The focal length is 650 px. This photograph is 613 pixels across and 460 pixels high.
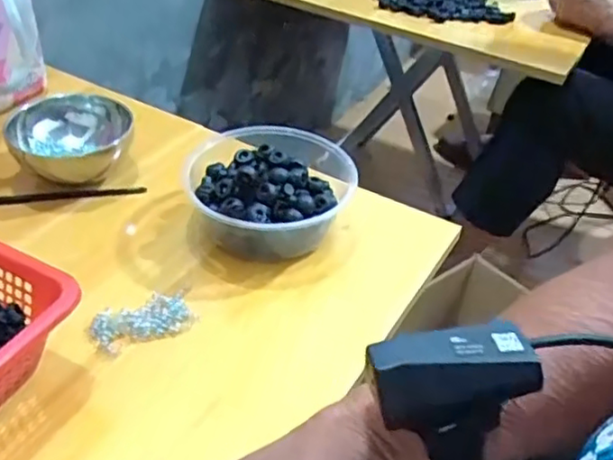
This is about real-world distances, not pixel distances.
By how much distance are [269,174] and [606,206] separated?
1148 mm

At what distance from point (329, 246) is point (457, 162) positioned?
113.8cm

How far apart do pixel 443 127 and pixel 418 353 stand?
1508mm

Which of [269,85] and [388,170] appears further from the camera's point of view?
[388,170]

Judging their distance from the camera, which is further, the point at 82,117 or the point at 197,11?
the point at 197,11

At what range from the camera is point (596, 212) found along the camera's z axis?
1.443 meters

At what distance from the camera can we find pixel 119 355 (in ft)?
1.476

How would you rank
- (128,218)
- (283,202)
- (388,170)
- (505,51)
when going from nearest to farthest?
1. (283,202)
2. (128,218)
3. (505,51)
4. (388,170)

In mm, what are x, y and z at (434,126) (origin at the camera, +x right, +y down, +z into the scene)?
(337, -273, 1708)

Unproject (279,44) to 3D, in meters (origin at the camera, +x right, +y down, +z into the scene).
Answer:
(-0.052, -0.365, 1.275)

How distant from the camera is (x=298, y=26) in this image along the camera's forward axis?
1.234 m

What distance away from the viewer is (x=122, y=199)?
1.920 feet

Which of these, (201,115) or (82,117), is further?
(201,115)

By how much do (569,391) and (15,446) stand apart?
1.042 ft

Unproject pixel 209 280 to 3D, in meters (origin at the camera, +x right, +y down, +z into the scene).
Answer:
(-0.077, 0.040, 0.514)

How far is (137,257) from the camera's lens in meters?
0.526

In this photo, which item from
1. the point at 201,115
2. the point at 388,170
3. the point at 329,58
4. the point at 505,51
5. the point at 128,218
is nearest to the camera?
the point at 128,218

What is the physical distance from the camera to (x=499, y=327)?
0.282 m

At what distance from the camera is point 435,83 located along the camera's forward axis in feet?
5.092

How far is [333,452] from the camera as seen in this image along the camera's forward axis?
0.286 metres

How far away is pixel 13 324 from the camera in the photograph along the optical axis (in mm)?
422

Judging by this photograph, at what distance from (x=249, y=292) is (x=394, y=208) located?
18.1cm

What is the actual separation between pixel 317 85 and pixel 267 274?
97.7 centimetres
